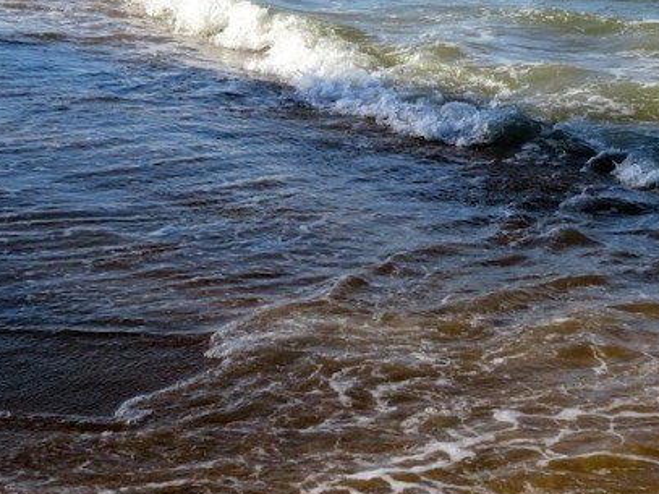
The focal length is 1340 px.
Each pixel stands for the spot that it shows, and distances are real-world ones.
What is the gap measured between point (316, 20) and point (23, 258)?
6.43 m

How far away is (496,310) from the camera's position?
21.3ft

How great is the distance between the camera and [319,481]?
4893 mm

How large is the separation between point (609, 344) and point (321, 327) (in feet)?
4.34

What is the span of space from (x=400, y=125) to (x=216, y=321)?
391cm

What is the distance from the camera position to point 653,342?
243 inches

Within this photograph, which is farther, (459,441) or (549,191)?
(549,191)

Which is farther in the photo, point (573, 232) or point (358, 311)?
point (573, 232)

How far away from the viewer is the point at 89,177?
27.0 feet

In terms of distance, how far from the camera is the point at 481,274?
6.95 metres

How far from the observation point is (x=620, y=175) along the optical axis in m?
8.70

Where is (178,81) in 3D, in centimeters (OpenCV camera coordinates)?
(-120, -133, 1093)

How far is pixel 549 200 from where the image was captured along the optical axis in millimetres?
8257

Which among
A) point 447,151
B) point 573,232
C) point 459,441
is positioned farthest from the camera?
point 447,151

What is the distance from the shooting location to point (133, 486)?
15.9 feet

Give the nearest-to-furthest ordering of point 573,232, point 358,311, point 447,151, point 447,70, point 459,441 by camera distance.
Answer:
point 459,441, point 358,311, point 573,232, point 447,151, point 447,70

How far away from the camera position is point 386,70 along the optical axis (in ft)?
36.2

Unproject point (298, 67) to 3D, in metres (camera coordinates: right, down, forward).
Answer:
(-0.26, -1.51, 11.37)

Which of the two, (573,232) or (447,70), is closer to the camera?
(573,232)

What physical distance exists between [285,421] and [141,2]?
9684 mm

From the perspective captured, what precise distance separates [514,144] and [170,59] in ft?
12.3

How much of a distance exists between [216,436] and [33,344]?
1150mm

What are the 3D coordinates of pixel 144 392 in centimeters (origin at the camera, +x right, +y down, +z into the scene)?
(-72, 57, 557)
